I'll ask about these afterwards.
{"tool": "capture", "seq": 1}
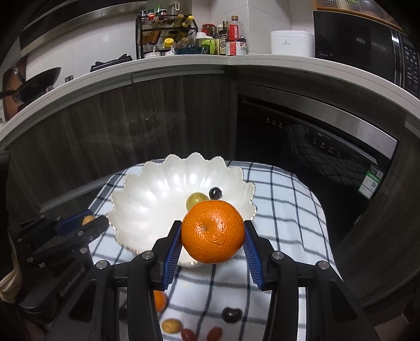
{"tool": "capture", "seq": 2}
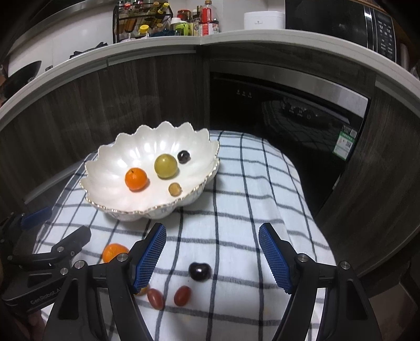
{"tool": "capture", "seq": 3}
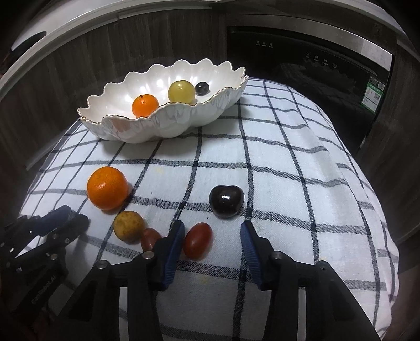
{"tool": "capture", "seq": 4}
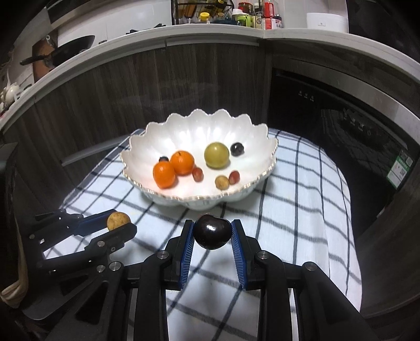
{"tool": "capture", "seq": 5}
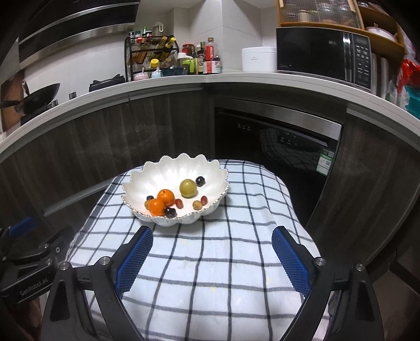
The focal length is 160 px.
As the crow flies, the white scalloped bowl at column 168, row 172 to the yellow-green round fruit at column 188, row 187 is 5.1 inches.
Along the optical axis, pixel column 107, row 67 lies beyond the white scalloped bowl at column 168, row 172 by 8.7 inches.
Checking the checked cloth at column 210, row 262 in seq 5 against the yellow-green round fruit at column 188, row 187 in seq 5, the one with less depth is the checked cloth.
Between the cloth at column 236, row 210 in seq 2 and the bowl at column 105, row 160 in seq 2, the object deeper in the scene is the bowl.
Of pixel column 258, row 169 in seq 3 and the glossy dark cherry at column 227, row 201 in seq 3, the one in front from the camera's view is the glossy dark cherry at column 227, row 201 in seq 3.
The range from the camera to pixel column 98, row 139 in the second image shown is 19.3 inches.
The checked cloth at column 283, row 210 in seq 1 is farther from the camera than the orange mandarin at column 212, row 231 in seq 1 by 9.2 inches.
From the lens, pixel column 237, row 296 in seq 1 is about 7.8 inches away.
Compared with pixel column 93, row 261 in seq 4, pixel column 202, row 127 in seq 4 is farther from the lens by 11.6 inches.
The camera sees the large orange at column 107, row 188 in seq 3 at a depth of 4.9 inches.
